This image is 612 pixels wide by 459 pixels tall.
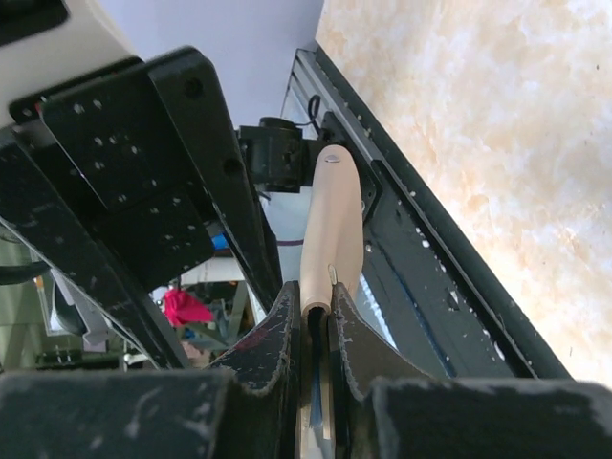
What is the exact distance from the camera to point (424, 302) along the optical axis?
406 millimetres

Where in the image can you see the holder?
(332, 229)

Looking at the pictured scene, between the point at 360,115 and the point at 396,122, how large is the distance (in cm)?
9.6

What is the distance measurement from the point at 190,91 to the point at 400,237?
33.5 cm

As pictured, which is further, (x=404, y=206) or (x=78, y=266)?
(x=404, y=206)

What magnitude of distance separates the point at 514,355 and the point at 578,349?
0.189ft

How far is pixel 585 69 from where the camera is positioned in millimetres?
254

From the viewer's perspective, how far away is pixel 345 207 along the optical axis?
0.155 metres

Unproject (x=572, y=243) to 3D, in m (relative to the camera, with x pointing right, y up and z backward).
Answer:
(0.176, -0.009, -0.262)

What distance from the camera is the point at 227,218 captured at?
6.39 inches

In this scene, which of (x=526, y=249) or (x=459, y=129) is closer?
(x=526, y=249)

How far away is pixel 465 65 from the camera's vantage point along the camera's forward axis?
0.357 m

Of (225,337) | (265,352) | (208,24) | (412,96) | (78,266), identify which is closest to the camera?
(265,352)

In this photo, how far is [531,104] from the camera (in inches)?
11.51

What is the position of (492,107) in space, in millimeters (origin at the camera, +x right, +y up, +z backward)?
(152, 99, -327)

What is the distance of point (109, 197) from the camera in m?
0.156

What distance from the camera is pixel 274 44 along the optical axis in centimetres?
73.7

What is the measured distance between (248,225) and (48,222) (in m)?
0.068
